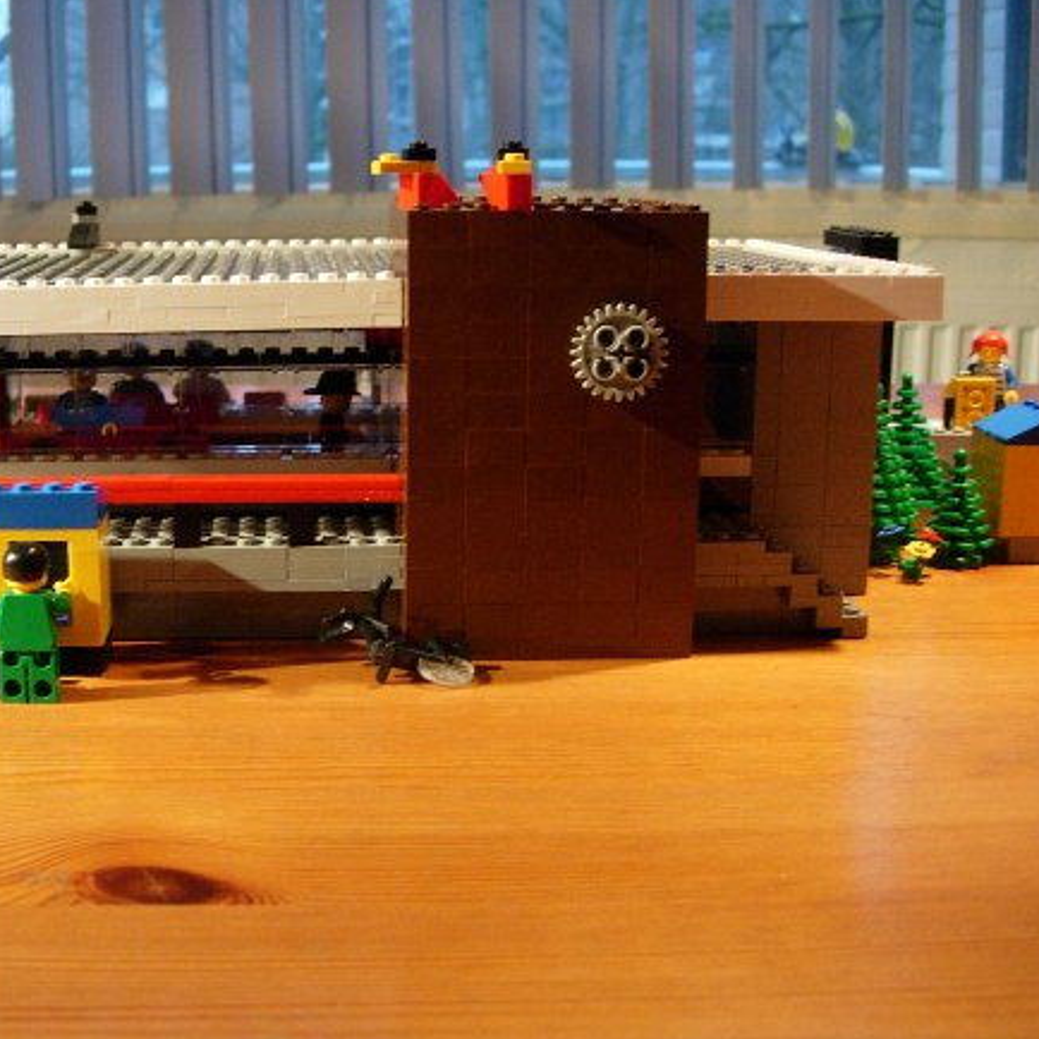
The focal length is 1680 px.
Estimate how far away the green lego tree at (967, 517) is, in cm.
55.7
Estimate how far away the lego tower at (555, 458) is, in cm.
49.1
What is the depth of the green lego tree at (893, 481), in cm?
56.1
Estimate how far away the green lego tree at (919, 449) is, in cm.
58.1
